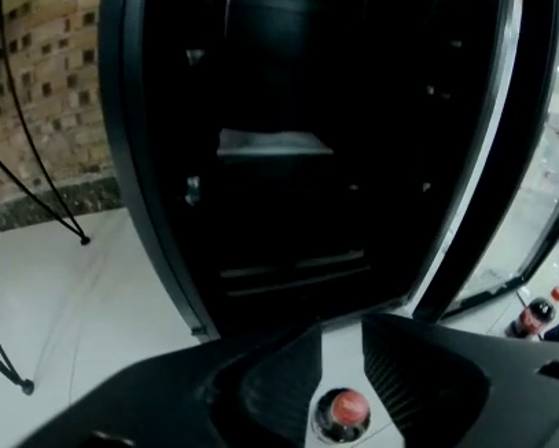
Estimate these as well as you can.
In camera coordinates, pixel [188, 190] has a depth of 0.231 metres.
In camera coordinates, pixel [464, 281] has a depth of 0.233 metres.
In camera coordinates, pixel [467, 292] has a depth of 0.312 metres.
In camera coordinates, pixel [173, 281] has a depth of 0.225 metres.
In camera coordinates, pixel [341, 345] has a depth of 0.357 metres.
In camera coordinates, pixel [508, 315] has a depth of 0.293 metres.
